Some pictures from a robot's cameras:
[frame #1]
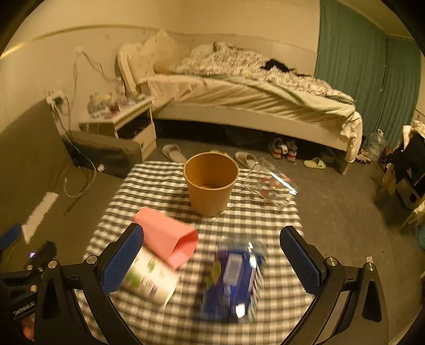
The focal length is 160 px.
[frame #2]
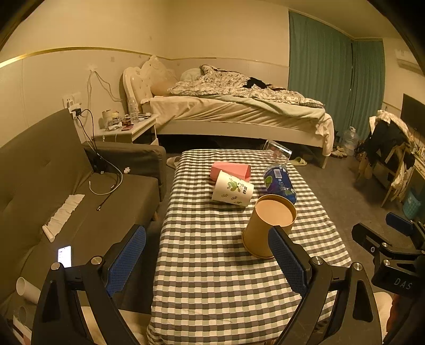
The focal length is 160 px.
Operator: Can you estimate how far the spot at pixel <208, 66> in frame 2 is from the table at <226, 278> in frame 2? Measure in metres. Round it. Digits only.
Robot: 2.17
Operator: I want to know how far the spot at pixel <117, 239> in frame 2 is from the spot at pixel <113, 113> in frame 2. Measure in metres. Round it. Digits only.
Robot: 1.09
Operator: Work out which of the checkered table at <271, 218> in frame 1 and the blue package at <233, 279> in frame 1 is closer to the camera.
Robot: blue package
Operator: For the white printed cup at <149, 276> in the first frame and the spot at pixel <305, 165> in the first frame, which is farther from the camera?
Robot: spot at pixel <305, 165> in the first frame
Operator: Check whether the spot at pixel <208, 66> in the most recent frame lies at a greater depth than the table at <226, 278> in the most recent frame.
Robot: Yes
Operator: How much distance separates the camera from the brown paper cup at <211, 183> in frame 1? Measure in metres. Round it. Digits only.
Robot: 0.34
